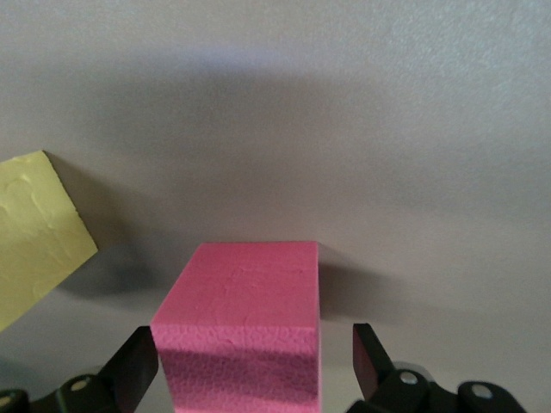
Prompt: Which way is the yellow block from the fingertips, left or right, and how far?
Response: left by 97 mm

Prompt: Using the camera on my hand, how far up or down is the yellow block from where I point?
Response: up by 45 mm

